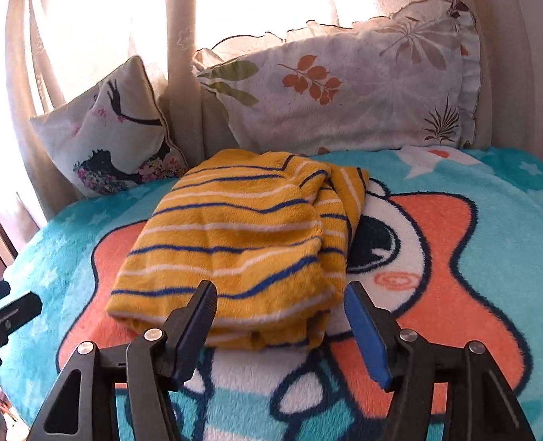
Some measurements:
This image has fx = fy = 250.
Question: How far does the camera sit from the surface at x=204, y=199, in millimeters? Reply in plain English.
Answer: Relative to the camera, the surface at x=204, y=199 sits at a depth of 222 millimeters.

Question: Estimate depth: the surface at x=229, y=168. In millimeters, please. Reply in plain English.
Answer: The estimated depth of the surface at x=229, y=168 from the camera is 270 millimeters.

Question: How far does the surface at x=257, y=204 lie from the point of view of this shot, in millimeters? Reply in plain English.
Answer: In this image, the depth of the surface at x=257, y=204 is roughly 211 millimeters.

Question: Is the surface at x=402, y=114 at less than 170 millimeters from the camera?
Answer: no

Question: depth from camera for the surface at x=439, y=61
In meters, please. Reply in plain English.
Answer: The range from the camera to the surface at x=439, y=61 is 0.257 meters.

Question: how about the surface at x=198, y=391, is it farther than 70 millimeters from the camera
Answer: yes

